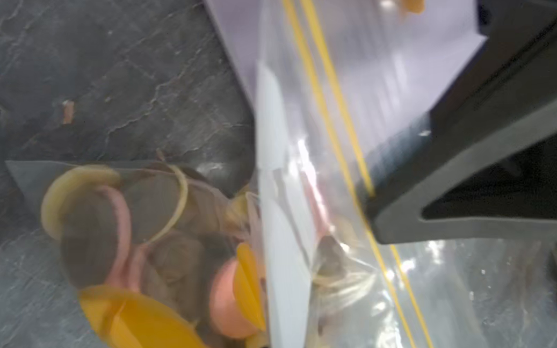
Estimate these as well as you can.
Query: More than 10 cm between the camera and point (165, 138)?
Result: yes
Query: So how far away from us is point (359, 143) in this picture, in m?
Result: 0.11 m
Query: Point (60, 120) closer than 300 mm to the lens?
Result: yes
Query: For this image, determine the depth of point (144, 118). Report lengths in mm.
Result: 157 mm
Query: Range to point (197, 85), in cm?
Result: 17 cm
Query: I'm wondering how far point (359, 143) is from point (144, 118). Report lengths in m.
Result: 0.10 m
